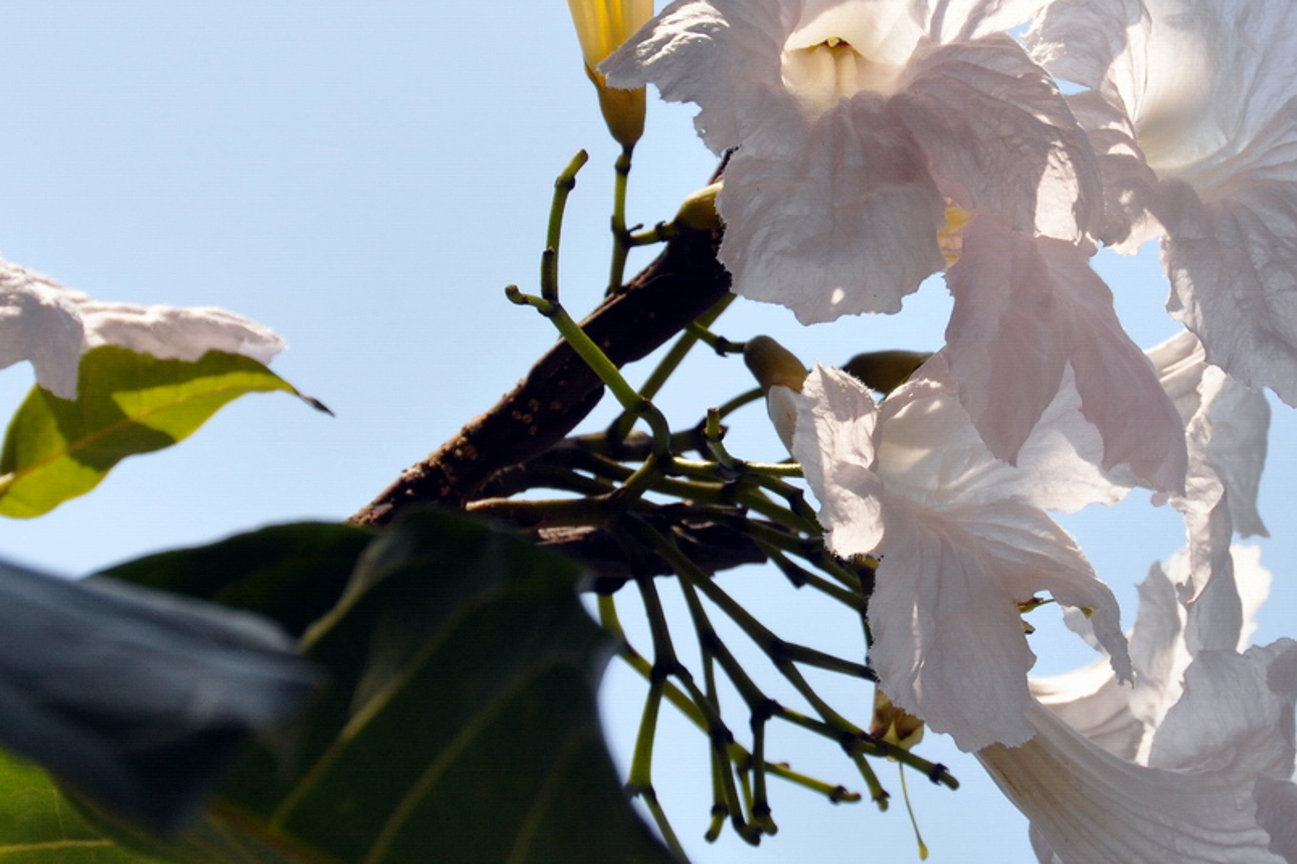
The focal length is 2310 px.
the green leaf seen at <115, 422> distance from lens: 42.6 centimetres
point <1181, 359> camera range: 39.7 centimetres
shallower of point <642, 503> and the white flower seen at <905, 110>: The white flower seen at <905, 110>
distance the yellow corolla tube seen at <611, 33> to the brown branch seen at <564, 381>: 6.2 centimetres
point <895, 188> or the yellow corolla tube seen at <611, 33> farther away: The yellow corolla tube seen at <611, 33>
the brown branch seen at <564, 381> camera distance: 37.5 centimetres
